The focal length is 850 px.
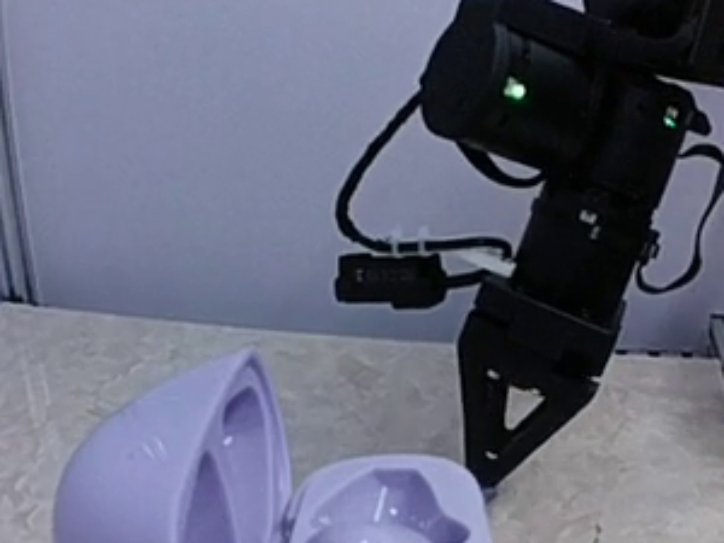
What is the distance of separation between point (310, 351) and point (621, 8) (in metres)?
0.45

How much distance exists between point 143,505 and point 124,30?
2.652ft

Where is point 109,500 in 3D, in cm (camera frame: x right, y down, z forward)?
(-2.0, 1.8, 6.5)

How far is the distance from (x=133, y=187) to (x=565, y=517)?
1.851 feet

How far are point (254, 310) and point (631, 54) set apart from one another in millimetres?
586

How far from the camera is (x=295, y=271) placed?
2.744 ft

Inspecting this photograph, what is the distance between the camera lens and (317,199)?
0.80m

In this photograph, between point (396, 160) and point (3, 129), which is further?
point (3, 129)

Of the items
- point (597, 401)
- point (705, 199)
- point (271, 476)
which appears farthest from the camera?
point (705, 199)

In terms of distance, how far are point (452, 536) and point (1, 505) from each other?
1.657 ft

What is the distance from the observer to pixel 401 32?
731mm

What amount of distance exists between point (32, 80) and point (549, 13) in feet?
2.19

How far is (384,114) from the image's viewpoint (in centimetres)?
76.0

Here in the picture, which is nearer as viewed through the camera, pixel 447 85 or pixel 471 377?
pixel 447 85

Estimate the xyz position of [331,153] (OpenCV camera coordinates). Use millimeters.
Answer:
(-28, -109, 786)

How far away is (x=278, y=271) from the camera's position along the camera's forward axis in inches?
33.13

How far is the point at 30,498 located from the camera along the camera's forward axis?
20.49 inches

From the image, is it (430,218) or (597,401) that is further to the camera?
(430,218)

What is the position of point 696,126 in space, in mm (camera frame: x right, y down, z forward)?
(166, -71, 397)

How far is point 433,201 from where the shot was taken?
772 millimetres

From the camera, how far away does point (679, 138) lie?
370 millimetres

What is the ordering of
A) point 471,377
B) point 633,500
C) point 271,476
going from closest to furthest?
point 271,476 < point 471,377 < point 633,500

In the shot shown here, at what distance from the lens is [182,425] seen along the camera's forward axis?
0.07 m
